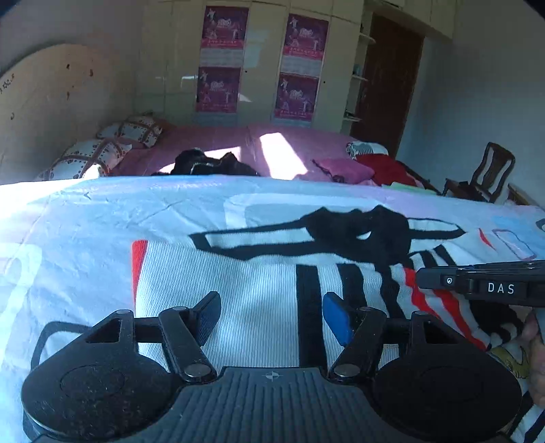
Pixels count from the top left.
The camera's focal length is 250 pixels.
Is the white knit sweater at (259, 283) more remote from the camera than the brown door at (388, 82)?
No.

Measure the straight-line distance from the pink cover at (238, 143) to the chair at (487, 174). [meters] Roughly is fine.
~2.38m.

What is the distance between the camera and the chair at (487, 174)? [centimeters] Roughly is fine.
~183cm.

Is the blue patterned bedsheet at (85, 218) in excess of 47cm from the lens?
No.

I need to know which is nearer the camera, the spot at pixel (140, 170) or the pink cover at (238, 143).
The spot at pixel (140, 170).

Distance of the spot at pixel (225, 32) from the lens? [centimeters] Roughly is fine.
~171cm.

